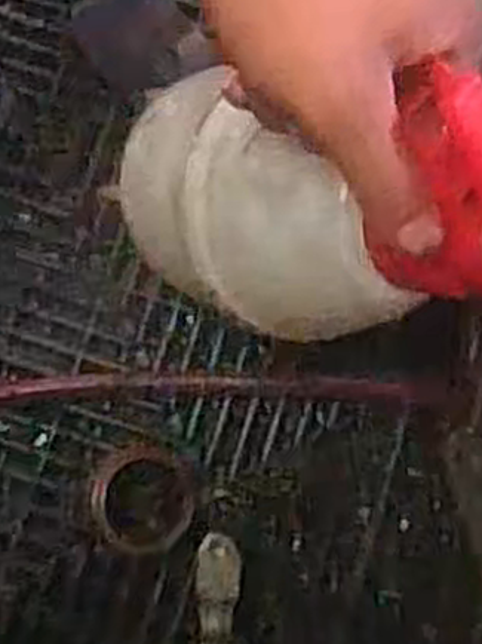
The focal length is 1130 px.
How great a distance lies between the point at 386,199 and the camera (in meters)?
0.34

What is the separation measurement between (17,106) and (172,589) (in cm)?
25.4

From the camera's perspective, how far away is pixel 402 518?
0.57 m

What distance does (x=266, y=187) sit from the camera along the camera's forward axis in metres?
0.40

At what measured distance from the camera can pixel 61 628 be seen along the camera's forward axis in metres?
0.55

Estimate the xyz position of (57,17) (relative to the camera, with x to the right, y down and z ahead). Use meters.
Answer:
(-0.098, -0.162, 0.587)

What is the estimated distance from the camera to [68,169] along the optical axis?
0.58 metres

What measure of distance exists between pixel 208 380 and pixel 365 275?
178 mm

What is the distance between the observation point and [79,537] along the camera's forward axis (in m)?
0.56

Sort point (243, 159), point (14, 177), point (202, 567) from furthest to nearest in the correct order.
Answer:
point (14, 177)
point (202, 567)
point (243, 159)

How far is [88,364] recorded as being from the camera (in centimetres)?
56.7

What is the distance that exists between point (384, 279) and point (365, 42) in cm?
10.5

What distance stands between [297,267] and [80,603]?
23.3 cm

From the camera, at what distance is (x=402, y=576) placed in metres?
0.56

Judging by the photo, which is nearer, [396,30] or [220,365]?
[396,30]

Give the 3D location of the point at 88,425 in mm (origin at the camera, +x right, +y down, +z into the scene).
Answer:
(-75, 50, 562)

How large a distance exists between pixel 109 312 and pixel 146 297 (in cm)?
2.0

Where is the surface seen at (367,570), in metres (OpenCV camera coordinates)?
(0.060, 0.118, 0.563)

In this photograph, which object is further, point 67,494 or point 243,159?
point 67,494

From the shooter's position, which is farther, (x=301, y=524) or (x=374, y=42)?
(x=301, y=524)

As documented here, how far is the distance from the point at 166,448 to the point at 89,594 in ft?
0.25

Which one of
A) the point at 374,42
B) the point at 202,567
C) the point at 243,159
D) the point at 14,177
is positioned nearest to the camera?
the point at 374,42

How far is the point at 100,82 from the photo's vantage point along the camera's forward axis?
579 mm
